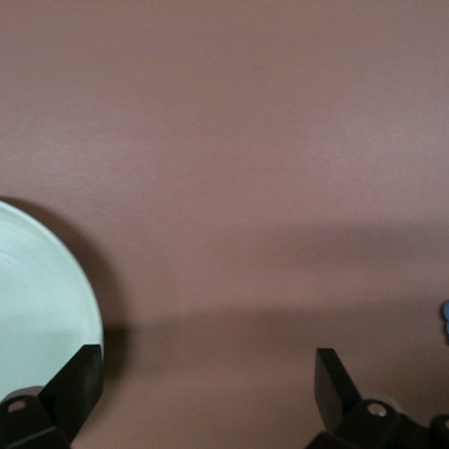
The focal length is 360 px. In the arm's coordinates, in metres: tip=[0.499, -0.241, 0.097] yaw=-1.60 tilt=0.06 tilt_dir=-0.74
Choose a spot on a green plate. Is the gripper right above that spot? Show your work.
Green plate: pixel (3, 275)
Spot straight below the gripper: (212, 307)
Error right in the picture ≈ -0.149 m
Error up in the picture ≈ 0.028 m
Picture right, in the arm's axes = (cos(yaw), sin(yaw)) = (cos(-1.60), sin(-1.60)) = (-0.029, -1.000)
Picture up, in the arm's axes = (-sin(yaw), cos(yaw)) = (1.000, -0.029)
Move = error right · picture right + error up · picture up = -0.149 · (-0.029, -1.000) + 0.028 · (1.000, -0.029) = (0.032, 0.148) m
New position = tip + move = (0.499, -0.241) + (0.032, 0.148) = (0.531, -0.093) m
Length of the move = √(0.032² + 0.148²) = 0.151 m
Lined up (within 0.02 m)? 0.151 ≥ 0.02, so no
